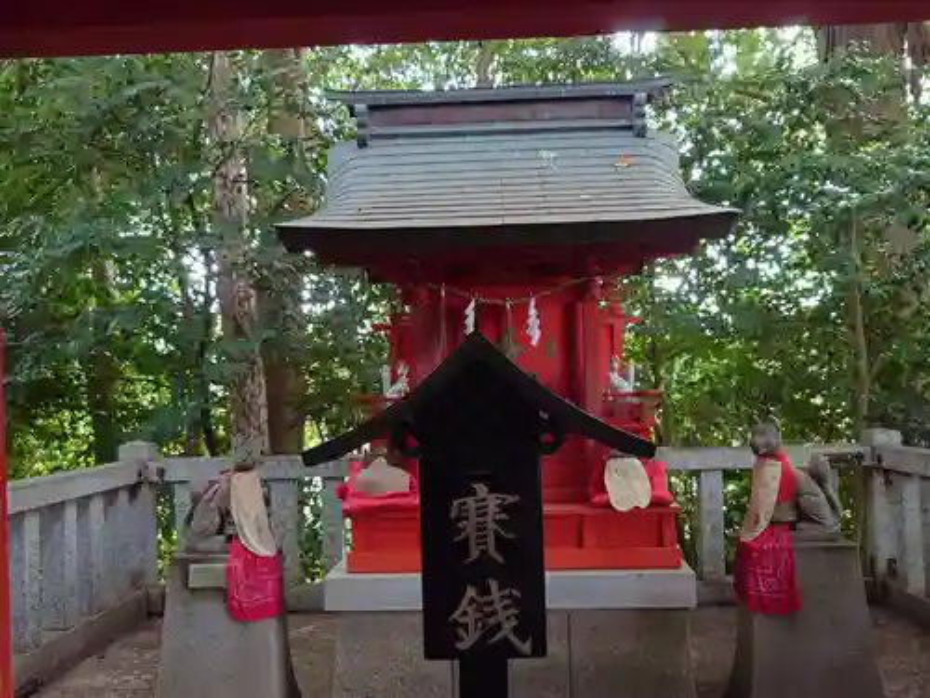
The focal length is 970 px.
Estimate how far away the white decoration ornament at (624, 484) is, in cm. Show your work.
Endpoints: (626, 456), (626, 512)
Physical size ≈ 25.9 cm
Apparent size = 512 − 456 = 56 px
Depth = focal length × physical size ÷ apparent size = 970 × 25.9 ÷ 56 = 448.6 cm
